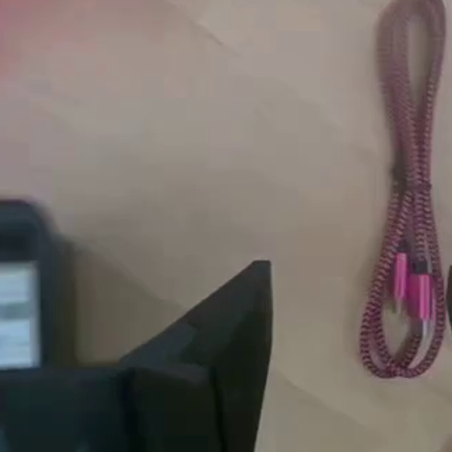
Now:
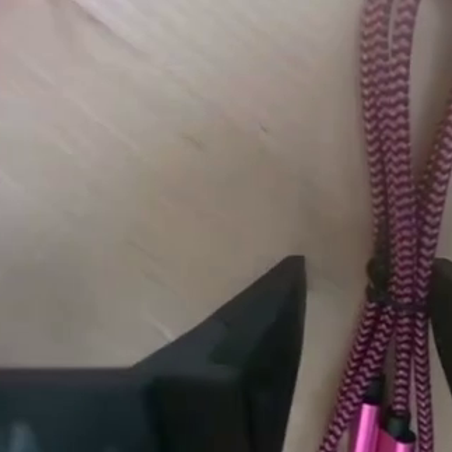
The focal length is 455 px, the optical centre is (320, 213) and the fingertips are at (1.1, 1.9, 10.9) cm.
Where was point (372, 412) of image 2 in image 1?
[404, 258]
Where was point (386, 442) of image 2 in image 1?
[413, 278]
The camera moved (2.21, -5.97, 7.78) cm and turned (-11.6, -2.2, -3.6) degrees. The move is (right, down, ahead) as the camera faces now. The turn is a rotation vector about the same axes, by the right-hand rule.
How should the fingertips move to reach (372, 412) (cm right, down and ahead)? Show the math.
Match in image 1: (404, 258)
Lens distortion: small
Corrected for the turn = (404, 258) rotated by (11.6, 2.2, 3.6) degrees = (422, 171)
Shift in y = 171 − 412 = -241 px
Pixels from centre = 171 − 213 = -42 px
Depth = (focal length × move down − pixels from centre × move ahead) / shift = (455 × (-5.97) − (-42) × 7.78) / (-241) = (-2716.35 − (-326.76)) / (-241) = -2389.59 / (-241) = 9.9 cm
Right of the camera = (x − centre x) × depth / focal length = (372 − 320) × 9.9 / 455 = 1.1 cm
Down from the camera = (y − centre y) × depth / focal length = (412 − 213) × 9.9 / 455 = 4.3 cm
Offset = (right, down, depth) − fingertips = (1.1, 4.3, 9.9) − (1.1, 1.9, 10.9) = (0.0, 2.4, -1.0) cm
Between the fingers? no
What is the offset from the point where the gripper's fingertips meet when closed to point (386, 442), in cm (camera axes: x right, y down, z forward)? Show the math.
Match in image 1: (413, 278)
Lens distortion: small
Corrected for the turn = (413, 278) rotated by (11.6, 2.2, 3.6) degrees = (429, 192)
Shift in y = 192 − 442 = -250 px
Pixels from centre = 192 − 213 = -21 px
Depth = (focal length × move down − pixels from centre × move ahead) / shift = (455 × (-5.97) − (-21) × 7.78) / (-250) = (-2716.35 − (-163.38)) / (-250) = -2552.97 / (-250) = 10.2 cm
Right of the camera = (x − centre x) × depth / focal length = (386 − 320) × 10.2 / 455 = 1.5 cm
Down from the camera = (y − centre y) × depth / focal length = (442 − 213) × 10.2 / 455 = 5.1 cm
Offset = (right, down, depth) − fingertips = (1.5, 5.1, 10.2) − (1.1, 1.9, 10.9) = (0.4, 3.2, -0.7) cm
Between the fingers? no
